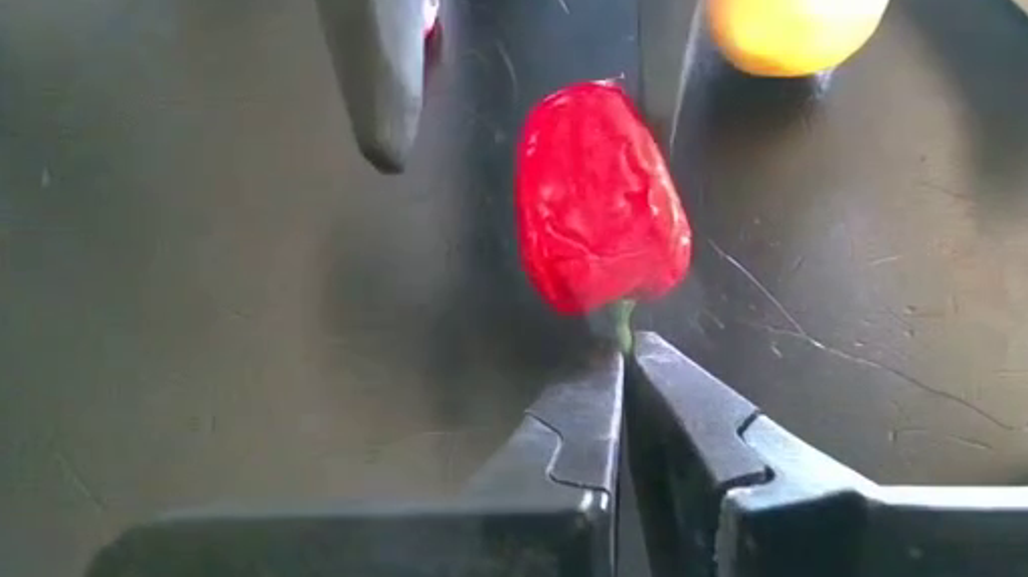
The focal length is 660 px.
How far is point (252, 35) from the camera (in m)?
0.256
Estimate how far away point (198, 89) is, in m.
0.237
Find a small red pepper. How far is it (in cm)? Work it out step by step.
Position in the image: (604, 196)
Edges: (549, 95), (631, 309)
Size in pixels = √((631 - 549)² + (309 - 95)²) = 229 px
Real size ≈ 3.9 cm
Depth = focal length × real size / size in pixels = 660 × 3.9 / 229 = 11.2 cm
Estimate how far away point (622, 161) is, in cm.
10.4
